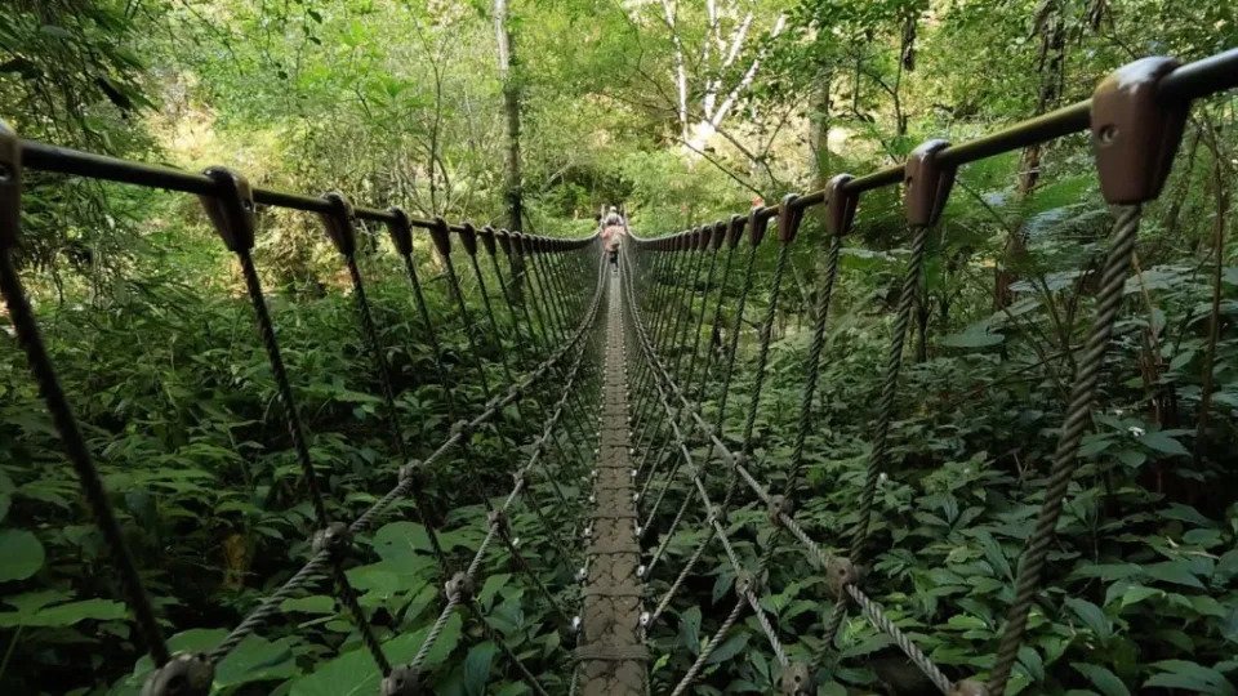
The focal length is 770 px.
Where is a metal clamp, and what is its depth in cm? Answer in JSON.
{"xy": [1135, 132], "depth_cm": 54.6}
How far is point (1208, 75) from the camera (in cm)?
51.0
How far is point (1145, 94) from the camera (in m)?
0.54
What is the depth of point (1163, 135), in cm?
54.4
